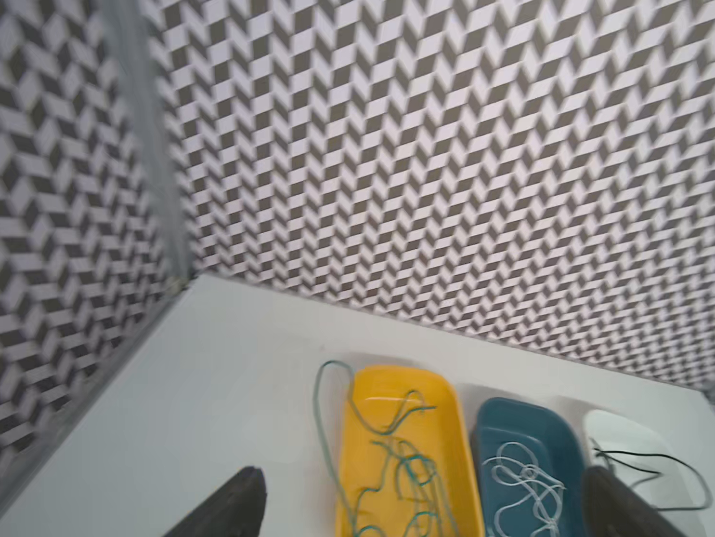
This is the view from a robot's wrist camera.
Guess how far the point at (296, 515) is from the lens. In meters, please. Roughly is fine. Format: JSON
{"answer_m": 0.38}

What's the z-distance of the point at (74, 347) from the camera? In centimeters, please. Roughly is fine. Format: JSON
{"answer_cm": 50}

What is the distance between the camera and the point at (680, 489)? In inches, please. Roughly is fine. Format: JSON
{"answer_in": 16}

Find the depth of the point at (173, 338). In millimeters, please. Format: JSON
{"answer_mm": 562}

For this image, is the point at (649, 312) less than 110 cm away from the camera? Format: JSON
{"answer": true}

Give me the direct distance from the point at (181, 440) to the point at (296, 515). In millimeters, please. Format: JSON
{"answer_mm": 170}

